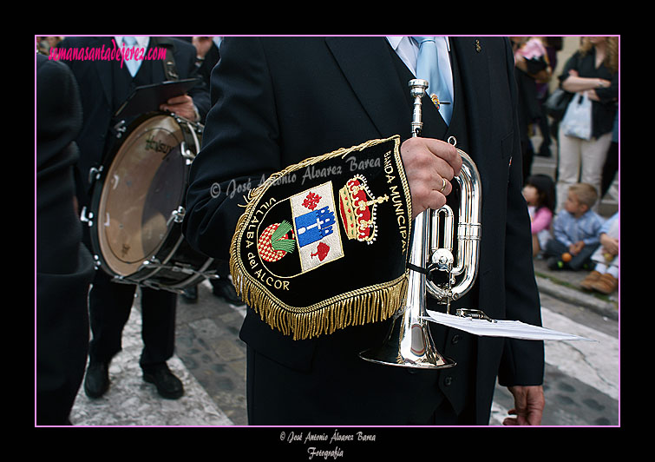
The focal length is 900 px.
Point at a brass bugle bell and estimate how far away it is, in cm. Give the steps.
Location: (429, 259)
Endpoints: (414, 366), (427, 82)
Span in the image = sqrt((427 - 414)^2 + (366 - 82)^2) = 284 px
Actual span ≈ 43.0 cm
Depth = focal length * actual span / span in the image = 900 * 43.0 / 284 = 136.3 cm
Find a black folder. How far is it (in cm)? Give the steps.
Location: (153, 96)
Endpoints: (114, 114), (199, 78)
Span in the image = sqrt((199 - 114)^2 + (114 - 78)^2) = 92 px
Actual span ≈ 23.0 cm
Depth = focal length * actual span / span in the image = 900 * 23.0 / 92 = 225.0 cm
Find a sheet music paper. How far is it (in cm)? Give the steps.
Location: (502, 327)
Endpoints: (426, 317), (592, 339)
Span in the image = sqrt((592 - 426)^2 + (339 - 317)^2) = 167 px
Actual span ≈ 23.7 cm
Depth = focal length * actual span / span in the image = 900 * 23.7 / 167 = 127.7 cm
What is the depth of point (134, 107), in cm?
225.8
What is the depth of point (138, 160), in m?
2.321
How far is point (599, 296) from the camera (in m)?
3.328
